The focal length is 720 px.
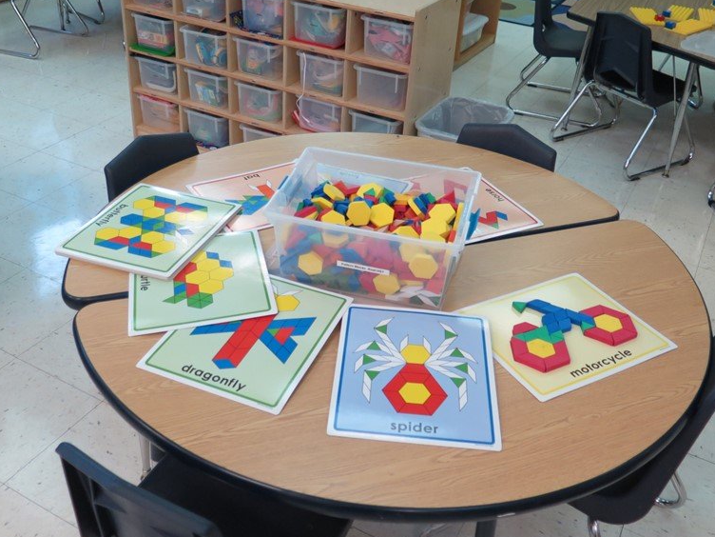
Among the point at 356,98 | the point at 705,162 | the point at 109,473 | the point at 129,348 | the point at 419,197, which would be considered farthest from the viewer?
the point at 705,162

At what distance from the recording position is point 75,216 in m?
3.39

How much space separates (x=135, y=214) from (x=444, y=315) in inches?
36.1

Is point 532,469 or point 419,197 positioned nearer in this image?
point 532,469

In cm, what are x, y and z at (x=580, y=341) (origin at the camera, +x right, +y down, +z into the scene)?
(50, 16, 162)

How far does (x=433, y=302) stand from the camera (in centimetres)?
170

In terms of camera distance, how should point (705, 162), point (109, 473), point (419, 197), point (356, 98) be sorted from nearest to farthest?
point (109, 473), point (419, 197), point (356, 98), point (705, 162)

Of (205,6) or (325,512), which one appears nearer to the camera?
(325,512)

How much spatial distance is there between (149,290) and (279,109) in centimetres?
211

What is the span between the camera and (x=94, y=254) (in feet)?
5.90

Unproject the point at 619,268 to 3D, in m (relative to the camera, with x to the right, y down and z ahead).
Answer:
(0.68, 0.00, 1.88)

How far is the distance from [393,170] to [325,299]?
563 mm

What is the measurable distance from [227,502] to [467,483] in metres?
0.59

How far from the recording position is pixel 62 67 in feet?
16.5

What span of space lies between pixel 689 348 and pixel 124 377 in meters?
1.23

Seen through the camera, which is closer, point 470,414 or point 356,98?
point 470,414

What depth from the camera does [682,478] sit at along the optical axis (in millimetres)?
2316

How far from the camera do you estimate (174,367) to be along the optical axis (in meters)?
1.48

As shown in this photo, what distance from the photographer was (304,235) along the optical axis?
1.70 meters

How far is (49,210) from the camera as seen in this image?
3420mm

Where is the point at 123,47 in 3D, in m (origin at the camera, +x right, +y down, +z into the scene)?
(-1.81, -1.71, 5.43)

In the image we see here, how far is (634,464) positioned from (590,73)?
125 inches

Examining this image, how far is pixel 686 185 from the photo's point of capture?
156 inches
